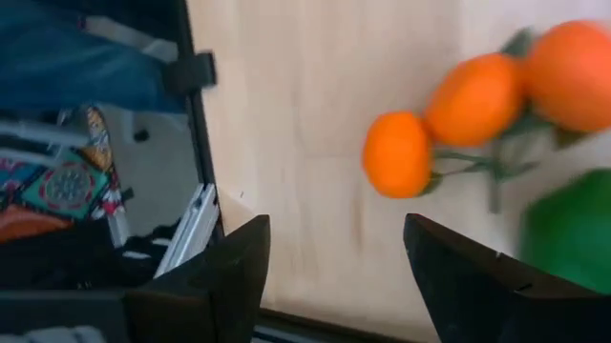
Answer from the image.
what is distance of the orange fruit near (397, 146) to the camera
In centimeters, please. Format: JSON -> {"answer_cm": 14.0}
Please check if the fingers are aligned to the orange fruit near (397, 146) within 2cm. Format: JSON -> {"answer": false}
